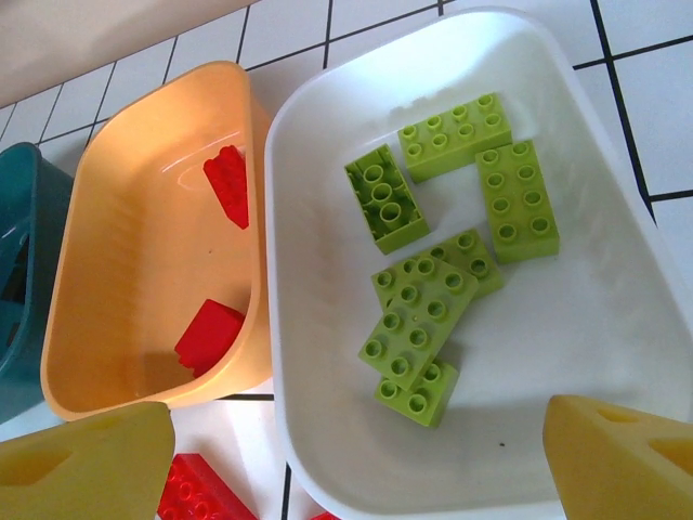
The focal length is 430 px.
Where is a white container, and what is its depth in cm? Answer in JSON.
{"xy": [606, 314], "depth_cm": 20.3}
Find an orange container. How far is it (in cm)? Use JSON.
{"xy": [120, 282], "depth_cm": 33.0}
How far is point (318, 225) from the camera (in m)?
0.281
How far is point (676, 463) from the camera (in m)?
0.069
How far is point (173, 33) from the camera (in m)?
0.495
